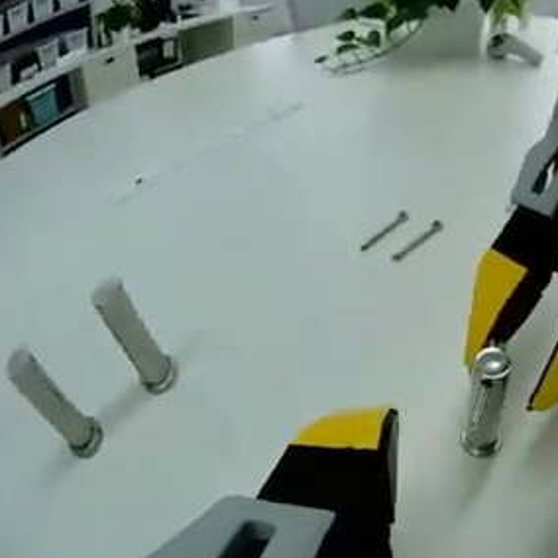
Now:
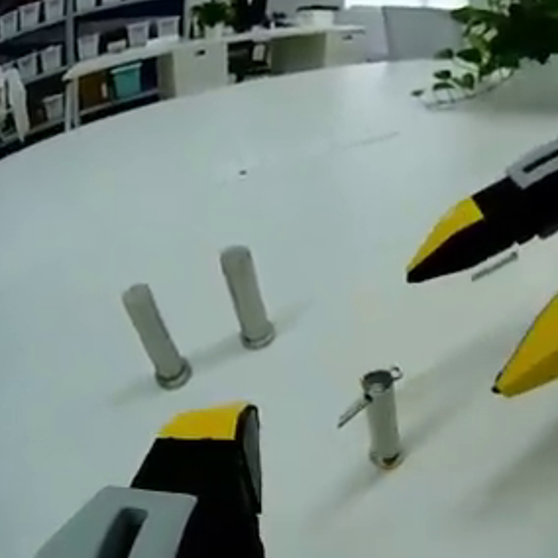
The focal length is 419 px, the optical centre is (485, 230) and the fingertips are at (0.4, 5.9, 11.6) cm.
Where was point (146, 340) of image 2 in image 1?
[43, 409]
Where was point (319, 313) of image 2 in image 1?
[222, 334]
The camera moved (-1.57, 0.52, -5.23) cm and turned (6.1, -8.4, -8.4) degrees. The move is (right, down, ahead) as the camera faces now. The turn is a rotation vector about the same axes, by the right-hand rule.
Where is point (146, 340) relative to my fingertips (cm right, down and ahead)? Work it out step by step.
In image 1: (43, 409)
Lens distortion: too large to triangulate
Estimated depth ≈ 17.0 cm
Right of the camera ≈ -18.9 cm
Down from the camera ≈ 6.1 cm
From the fingertips = (right, down, depth) - fingertips = (-18.9, 6.1, 17.0) - (0.4, 5.9, 11.6) = (-19.3, 0.2, 5.4) cm
Would closing now pinch that exact spot? no
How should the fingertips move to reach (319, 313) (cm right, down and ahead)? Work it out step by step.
In image 1: (222, 334)
Lens distortion: too large to triangulate
Estimated depth ≈ 26.9 cm
Right of the camera ≈ -11.5 cm
Down from the camera ≈ 5.7 cm
From the fingertips = (right, down, depth) - fingertips = (-11.5, 5.7, 26.9) - (0.4, 5.9, 11.6) = (-11.9, -0.2, 15.3) cm
Would closing now pinch that exact spot? no
